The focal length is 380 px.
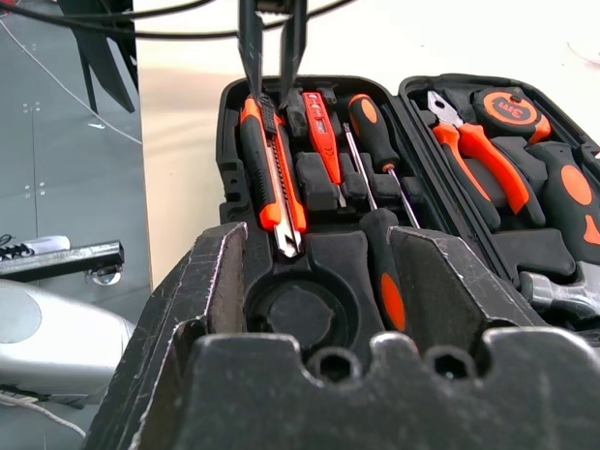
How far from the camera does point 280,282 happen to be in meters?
0.209

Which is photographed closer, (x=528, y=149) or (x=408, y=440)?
(x=408, y=440)

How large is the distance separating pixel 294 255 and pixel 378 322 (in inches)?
2.33

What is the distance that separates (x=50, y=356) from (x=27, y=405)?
5.4cm

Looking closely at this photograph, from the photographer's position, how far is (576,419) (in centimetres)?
4.8

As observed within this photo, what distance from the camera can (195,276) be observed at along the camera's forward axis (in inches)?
2.77

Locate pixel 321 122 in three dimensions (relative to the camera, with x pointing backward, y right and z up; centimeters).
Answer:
(-29.1, 1.7, 7.7)

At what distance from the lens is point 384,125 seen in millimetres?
297

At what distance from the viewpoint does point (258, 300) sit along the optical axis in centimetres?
20.0

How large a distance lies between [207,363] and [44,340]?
0.362 m

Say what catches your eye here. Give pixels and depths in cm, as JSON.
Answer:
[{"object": "small dark tape roll", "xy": [294, 311], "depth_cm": 20.0}]

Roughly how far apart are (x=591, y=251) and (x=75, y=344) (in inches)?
16.49

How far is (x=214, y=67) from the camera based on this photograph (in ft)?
1.217

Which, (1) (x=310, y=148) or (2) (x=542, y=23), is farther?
(2) (x=542, y=23)

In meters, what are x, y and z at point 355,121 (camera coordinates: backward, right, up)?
(-0.304, 0.044, 0.081)

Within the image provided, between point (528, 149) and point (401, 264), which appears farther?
point (528, 149)

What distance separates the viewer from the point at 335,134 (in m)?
0.295

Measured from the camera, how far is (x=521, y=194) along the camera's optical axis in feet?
0.869
